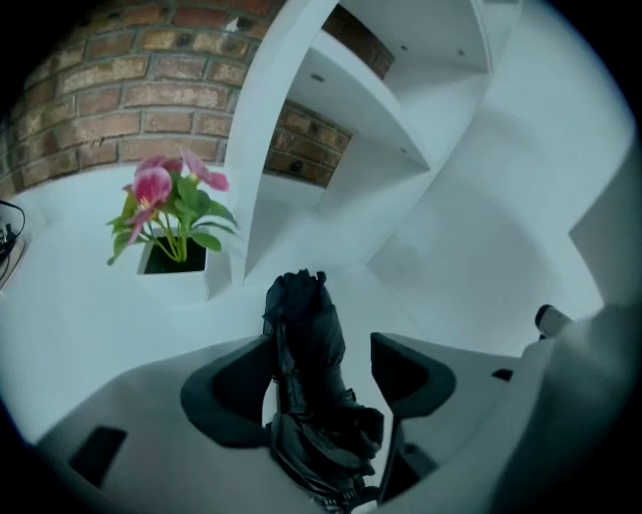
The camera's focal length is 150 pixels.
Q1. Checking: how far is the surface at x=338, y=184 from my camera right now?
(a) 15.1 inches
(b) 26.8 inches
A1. (a) 15.1 inches

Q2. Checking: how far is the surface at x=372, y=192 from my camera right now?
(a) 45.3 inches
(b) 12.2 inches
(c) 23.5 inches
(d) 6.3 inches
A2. (b) 12.2 inches

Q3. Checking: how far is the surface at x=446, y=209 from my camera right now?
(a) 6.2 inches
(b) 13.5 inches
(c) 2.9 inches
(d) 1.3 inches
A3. (b) 13.5 inches

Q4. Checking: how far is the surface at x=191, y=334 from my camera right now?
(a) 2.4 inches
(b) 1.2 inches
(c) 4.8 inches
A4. (c) 4.8 inches

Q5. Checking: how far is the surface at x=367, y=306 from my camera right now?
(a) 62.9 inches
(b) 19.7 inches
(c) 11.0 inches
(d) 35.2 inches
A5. (c) 11.0 inches

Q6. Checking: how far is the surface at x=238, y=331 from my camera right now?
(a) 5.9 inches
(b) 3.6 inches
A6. (a) 5.9 inches

